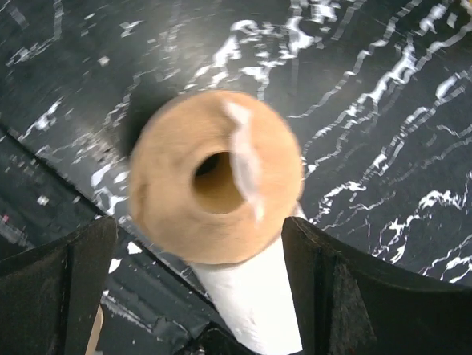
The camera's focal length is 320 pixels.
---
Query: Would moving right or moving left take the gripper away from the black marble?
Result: left
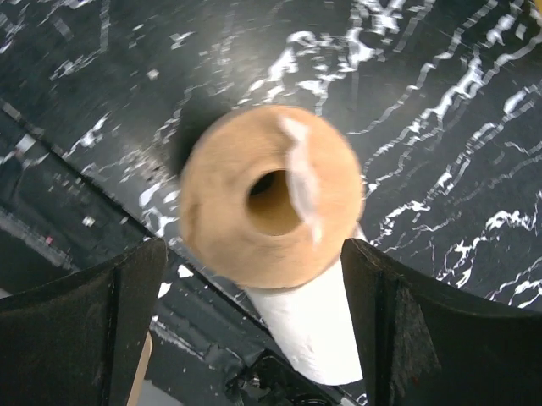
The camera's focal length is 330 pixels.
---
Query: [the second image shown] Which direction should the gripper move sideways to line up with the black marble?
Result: right
